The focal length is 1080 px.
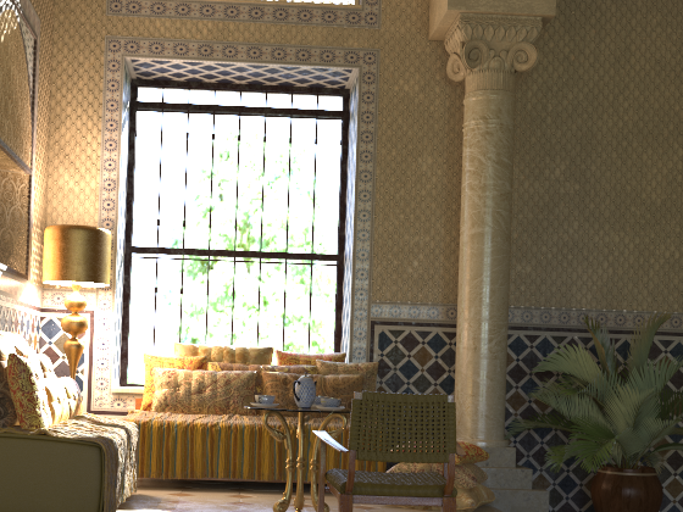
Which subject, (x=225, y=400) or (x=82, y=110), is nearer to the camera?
(x=225, y=400)

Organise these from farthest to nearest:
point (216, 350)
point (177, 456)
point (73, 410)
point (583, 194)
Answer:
point (583, 194), point (216, 350), point (177, 456), point (73, 410)

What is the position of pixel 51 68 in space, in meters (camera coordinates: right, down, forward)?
(-3.44, -2.21, 12.88)

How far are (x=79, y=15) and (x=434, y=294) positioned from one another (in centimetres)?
538

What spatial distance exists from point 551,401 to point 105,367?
514cm

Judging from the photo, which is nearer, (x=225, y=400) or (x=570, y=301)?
(x=225, y=400)

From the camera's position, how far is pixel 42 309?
12.6 meters

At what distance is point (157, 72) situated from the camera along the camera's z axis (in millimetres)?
13637

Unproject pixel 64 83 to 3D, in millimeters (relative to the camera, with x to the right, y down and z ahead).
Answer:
(-3299, -2042, 12890)

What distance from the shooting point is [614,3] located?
13.7m

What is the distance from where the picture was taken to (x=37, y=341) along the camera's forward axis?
484 inches

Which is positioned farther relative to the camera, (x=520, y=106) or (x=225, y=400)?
(x=520, y=106)

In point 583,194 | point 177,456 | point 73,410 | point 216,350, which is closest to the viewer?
point 73,410

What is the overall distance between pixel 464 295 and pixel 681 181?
3.28m

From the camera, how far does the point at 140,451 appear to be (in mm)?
11231

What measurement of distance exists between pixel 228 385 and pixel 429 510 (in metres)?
2.82

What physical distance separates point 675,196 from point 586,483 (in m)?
3.65

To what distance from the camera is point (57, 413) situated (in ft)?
29.1

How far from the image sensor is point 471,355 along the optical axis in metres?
12.2

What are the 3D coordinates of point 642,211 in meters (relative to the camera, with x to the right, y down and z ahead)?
(3.64, -0.52, 13.48)

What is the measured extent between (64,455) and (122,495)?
46.1 inches

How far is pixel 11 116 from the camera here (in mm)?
10580

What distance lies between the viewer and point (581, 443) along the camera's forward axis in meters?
10.8
